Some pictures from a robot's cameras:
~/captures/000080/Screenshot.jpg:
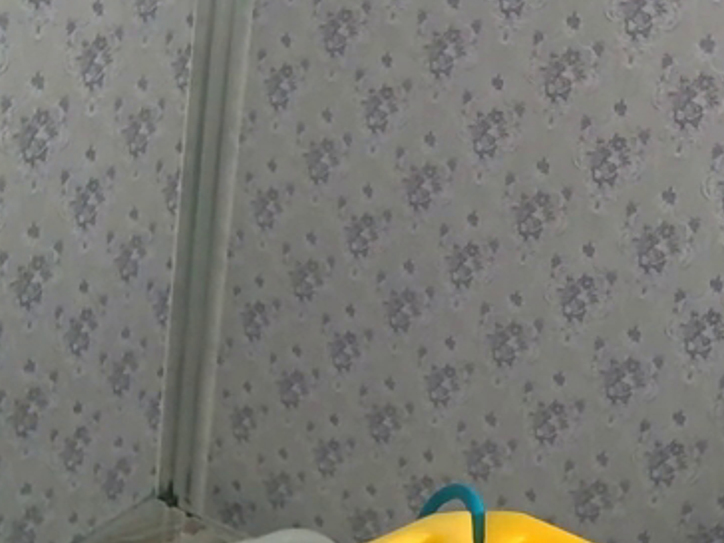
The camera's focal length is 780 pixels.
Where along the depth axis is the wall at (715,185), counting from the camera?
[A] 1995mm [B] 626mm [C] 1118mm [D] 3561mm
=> B
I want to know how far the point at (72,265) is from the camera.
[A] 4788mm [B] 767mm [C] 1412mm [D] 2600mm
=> B
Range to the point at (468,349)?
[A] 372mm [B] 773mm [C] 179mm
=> B
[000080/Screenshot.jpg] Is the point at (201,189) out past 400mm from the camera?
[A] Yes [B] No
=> A
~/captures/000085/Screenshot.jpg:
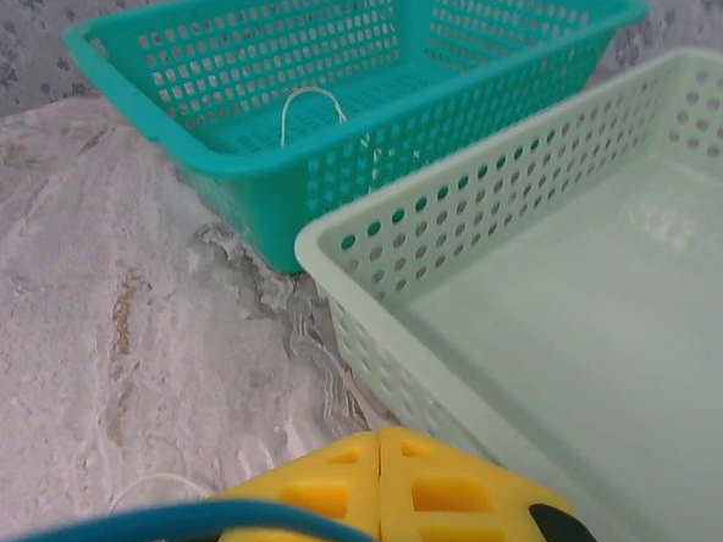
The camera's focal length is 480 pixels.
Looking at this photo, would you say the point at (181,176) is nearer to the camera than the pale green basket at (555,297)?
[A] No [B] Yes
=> A
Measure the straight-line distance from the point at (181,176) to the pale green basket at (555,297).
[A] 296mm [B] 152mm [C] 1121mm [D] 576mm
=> A
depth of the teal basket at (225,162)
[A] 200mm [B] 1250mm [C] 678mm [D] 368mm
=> A
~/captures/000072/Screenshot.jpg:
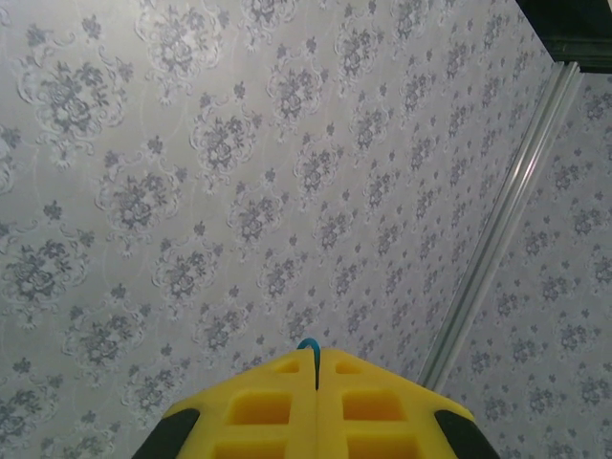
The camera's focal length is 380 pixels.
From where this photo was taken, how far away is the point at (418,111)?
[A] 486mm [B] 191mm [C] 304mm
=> A
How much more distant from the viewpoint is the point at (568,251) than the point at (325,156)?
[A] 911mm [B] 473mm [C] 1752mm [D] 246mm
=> D
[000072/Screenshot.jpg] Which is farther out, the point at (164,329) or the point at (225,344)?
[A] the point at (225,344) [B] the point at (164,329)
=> A
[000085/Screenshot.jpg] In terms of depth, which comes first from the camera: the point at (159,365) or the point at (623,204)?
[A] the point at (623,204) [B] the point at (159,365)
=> B
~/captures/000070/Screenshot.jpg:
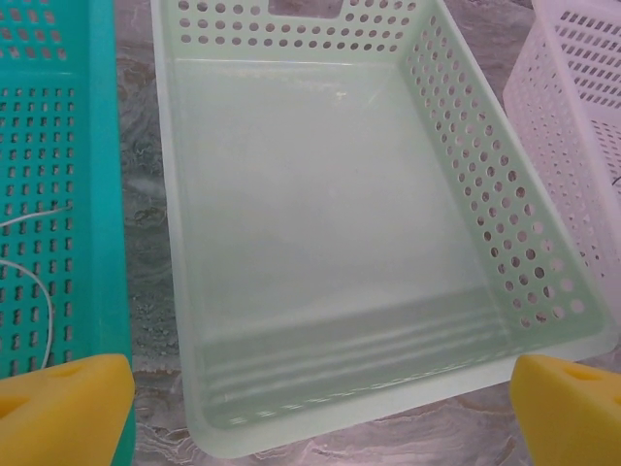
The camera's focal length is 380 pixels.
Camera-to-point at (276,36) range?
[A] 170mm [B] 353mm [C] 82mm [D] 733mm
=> B
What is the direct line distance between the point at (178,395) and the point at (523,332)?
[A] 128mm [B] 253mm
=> B
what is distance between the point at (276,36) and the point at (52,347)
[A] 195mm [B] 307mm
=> B
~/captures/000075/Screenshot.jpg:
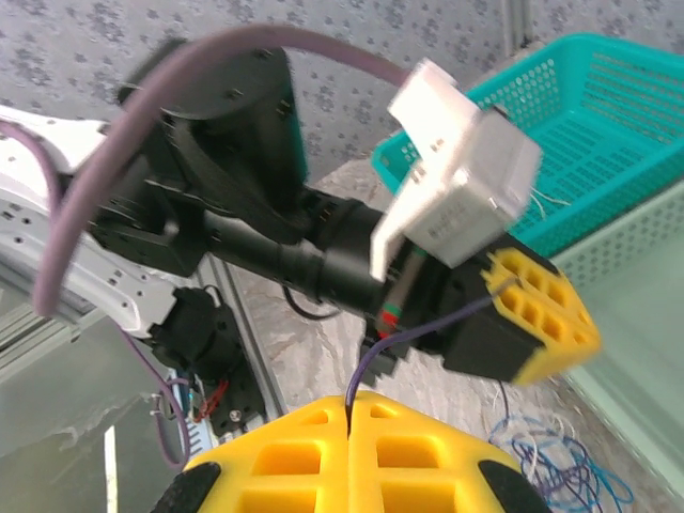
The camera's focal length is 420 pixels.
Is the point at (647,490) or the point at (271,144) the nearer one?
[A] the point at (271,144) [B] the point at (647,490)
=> A
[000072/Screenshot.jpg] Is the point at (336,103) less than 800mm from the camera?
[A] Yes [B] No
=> A
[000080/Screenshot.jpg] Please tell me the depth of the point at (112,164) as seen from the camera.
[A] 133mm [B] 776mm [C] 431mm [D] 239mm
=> B
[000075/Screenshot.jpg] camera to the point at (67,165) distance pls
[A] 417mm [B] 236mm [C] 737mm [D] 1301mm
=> B
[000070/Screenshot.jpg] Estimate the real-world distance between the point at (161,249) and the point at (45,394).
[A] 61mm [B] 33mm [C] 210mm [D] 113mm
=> C
